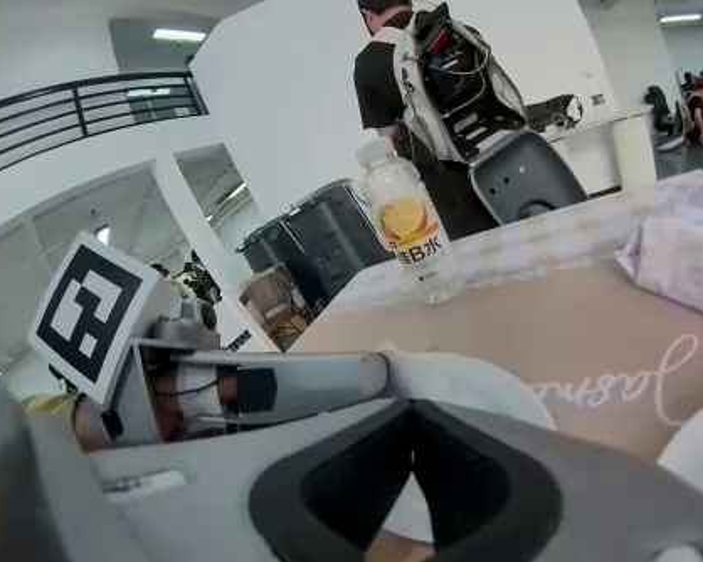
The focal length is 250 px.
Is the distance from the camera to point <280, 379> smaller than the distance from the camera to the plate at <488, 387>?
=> Yep.
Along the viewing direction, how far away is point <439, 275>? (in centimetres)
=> 26.0 cm.
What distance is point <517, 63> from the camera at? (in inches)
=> 47.5 in.
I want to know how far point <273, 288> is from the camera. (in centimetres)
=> 208.2 cm.
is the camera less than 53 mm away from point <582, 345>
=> Nope.
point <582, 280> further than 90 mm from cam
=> Yep.
